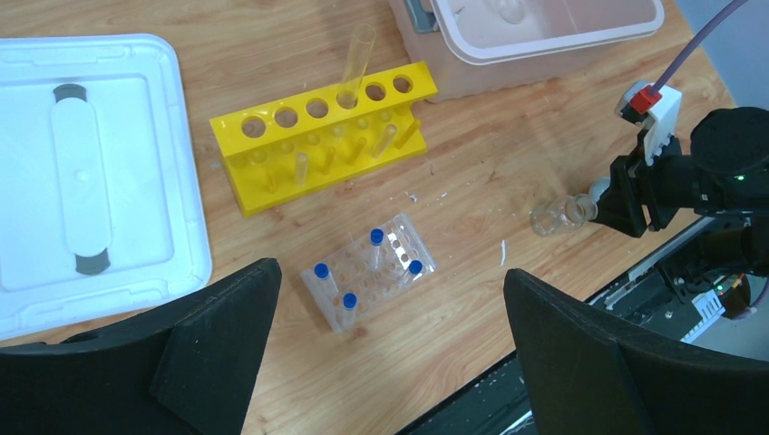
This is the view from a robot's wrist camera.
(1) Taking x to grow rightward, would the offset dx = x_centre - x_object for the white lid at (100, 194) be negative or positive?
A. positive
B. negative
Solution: A
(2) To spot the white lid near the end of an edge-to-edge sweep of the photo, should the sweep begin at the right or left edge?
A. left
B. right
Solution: B
